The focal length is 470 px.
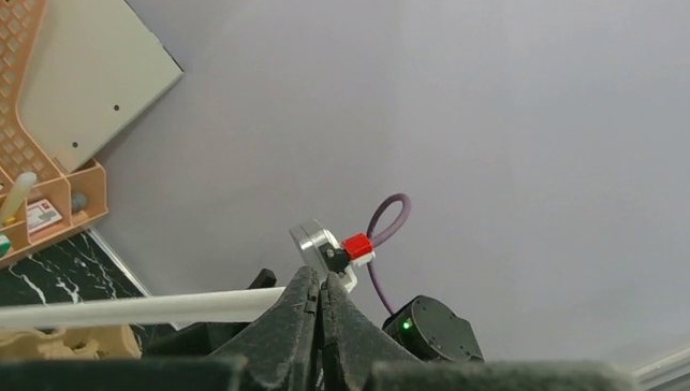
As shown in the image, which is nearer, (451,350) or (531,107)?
(451,350)

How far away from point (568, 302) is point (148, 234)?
0.69 m

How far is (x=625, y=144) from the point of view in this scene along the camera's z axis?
0.65 metres

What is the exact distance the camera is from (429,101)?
0.66 meters

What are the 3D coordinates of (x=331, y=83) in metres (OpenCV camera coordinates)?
(-0.021, -0.160, 0.674)

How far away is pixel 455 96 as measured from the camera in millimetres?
657

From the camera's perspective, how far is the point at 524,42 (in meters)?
0.63

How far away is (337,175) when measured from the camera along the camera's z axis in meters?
0.71

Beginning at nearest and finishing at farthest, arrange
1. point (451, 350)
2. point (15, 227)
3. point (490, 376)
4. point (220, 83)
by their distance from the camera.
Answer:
point (490, 376) < point (451, 350) < point (15, 227) < point (220, 83)

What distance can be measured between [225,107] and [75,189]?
0.901 feet

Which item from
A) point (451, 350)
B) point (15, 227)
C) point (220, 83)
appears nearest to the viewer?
point (451, 350)

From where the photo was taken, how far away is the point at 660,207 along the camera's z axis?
662 mm

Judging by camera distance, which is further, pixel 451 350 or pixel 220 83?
pixel 220 83

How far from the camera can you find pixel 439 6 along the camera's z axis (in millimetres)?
628

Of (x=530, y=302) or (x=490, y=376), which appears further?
(x=530, y=302)

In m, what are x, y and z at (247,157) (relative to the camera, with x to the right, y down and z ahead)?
(-0.153, -0.059, 0.723)

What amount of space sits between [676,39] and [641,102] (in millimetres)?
81

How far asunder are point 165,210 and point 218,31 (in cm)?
30.2

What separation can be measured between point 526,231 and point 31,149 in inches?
29.24

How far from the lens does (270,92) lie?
0.69m

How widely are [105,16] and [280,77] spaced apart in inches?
10.45

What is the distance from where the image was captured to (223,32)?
675mm

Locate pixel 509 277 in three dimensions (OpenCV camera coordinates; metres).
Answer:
(0.252, 0.127, 0.718)
